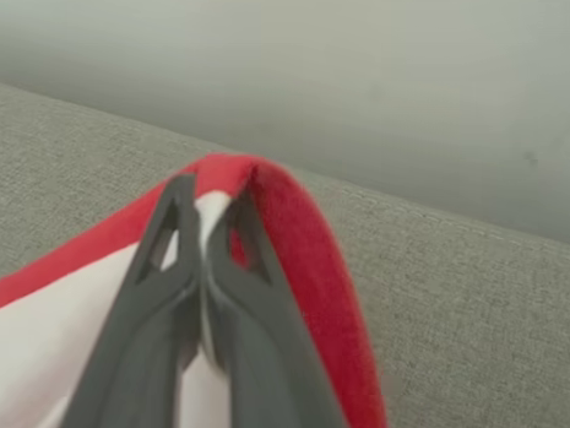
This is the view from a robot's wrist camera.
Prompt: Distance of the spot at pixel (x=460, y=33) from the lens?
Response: The picture puts the spot at pixel (x=460, y=33) at a depth of 31.8 cm.

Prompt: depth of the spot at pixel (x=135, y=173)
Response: From the viewpoint of this photo, the spot at pixel (x=135, y=173) is 26.8 cm away.

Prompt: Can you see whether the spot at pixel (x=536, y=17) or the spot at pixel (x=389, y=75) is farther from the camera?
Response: Of the spot at pixel (x=536, y=17) and the spot at pixel (x=389, y=75), the more distant from the viewpoint is the spot at pixel (x=389, y=75).

